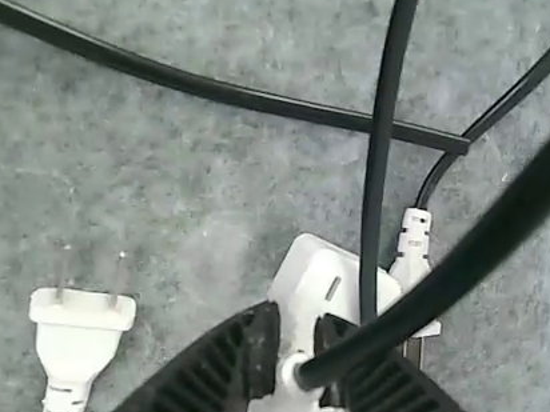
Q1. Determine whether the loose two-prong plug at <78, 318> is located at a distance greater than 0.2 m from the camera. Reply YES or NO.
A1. NO

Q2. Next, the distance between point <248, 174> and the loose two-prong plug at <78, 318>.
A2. 0.057 m

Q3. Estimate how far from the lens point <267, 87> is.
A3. 0.167 m

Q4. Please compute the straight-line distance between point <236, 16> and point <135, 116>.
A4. 0.037 m

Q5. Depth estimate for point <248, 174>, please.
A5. 0.169 m

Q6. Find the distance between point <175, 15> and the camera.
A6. 0.159 m

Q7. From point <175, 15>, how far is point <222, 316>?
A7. 0.082 m

